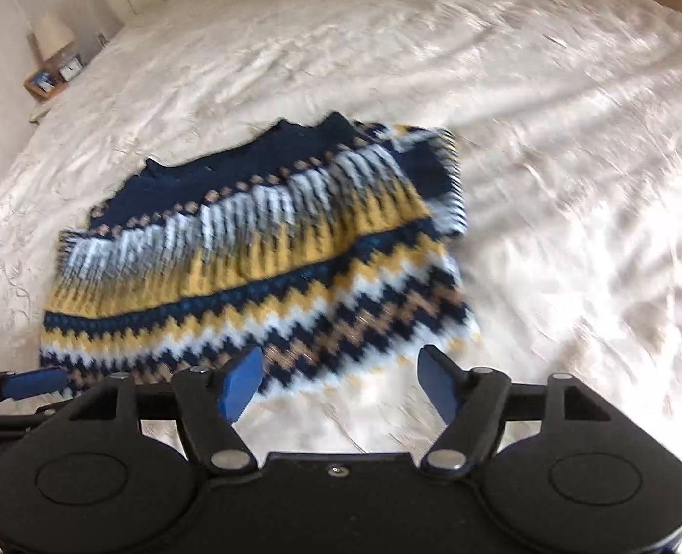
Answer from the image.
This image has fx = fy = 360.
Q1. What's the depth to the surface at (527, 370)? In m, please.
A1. 0.206 m

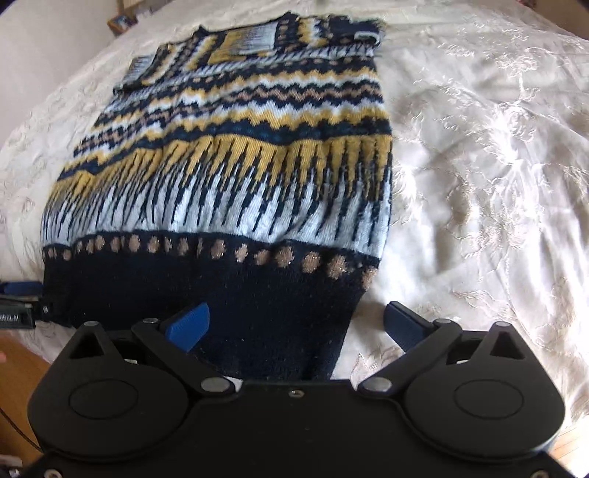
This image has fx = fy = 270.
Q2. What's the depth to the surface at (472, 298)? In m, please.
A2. 0.143 m

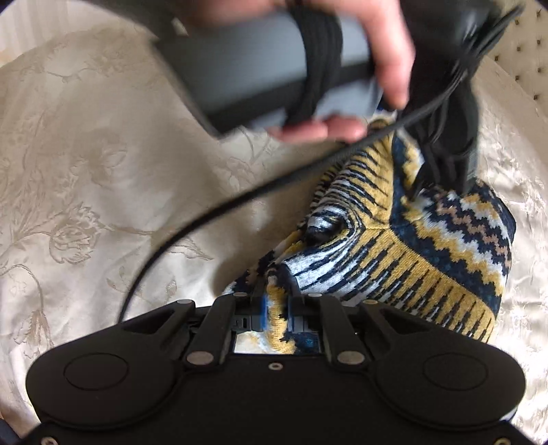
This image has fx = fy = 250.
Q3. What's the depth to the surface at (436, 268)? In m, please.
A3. 0.203 m

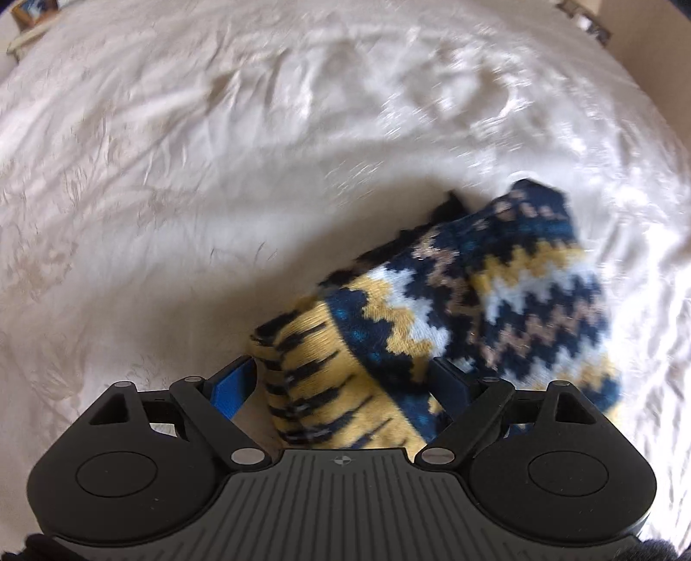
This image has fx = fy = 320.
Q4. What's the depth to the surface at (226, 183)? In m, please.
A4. 0.201 m

